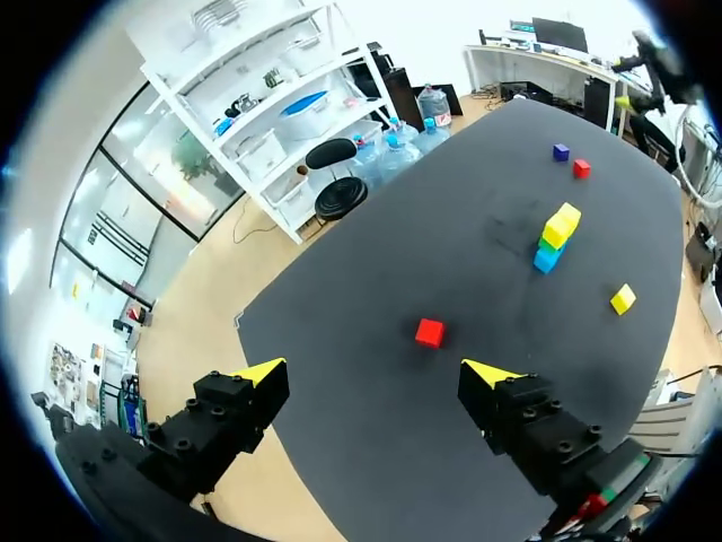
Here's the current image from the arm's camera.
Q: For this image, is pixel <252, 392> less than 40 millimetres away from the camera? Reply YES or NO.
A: NO
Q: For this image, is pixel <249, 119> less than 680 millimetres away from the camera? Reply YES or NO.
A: NO
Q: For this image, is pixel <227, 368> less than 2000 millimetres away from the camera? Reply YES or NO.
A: YES
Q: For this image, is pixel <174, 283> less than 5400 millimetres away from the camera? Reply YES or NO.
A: YES
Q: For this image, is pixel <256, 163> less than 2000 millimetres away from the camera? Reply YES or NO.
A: YES
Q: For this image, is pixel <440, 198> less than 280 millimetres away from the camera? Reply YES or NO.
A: NO
